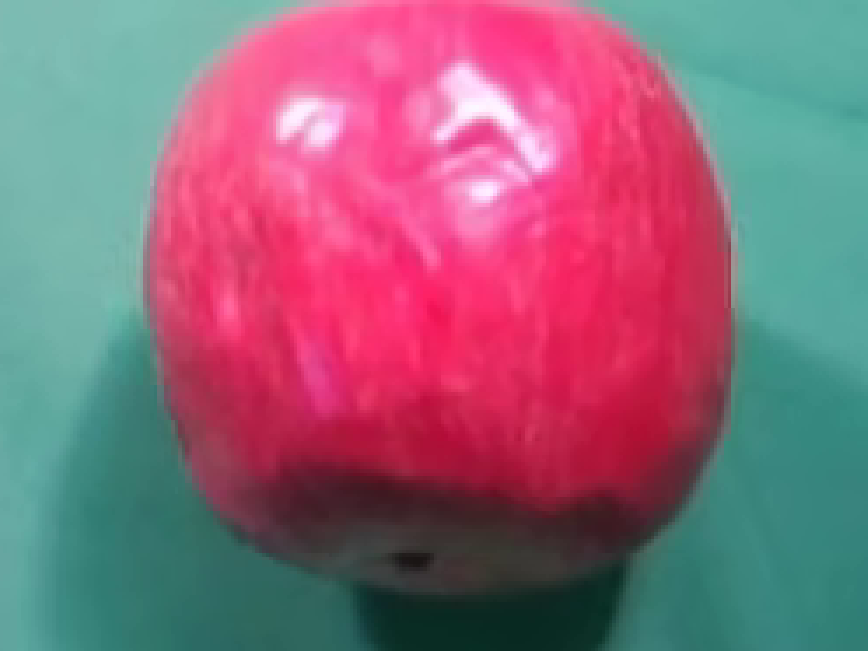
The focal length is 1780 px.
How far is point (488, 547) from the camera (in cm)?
21.4
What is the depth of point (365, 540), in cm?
21.4
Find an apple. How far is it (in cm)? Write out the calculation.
Position in the image: (439, 274)
Opposite edges: (145, 292), (729, 292)
Span in the image = 729 − 145 = 584 px
Actual span ≈ 7.1 cm
Distance from the camera = focal length × actual span ÷ span in the image = 1780 × 7.1 ÷ 584 = 21.6 cm
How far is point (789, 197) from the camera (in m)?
0.281
